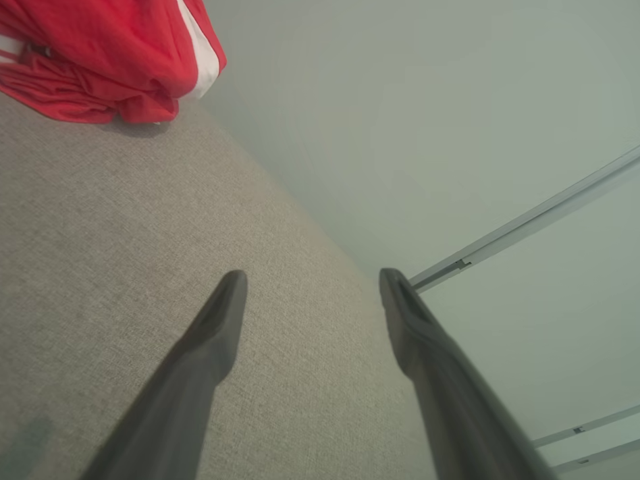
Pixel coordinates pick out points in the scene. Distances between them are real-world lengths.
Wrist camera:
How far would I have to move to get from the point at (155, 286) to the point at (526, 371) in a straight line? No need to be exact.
125 cm
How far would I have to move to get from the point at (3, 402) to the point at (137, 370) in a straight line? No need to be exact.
6 cm
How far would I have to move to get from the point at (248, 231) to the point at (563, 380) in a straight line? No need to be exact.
127 cm
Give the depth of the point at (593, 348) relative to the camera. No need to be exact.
100 cm
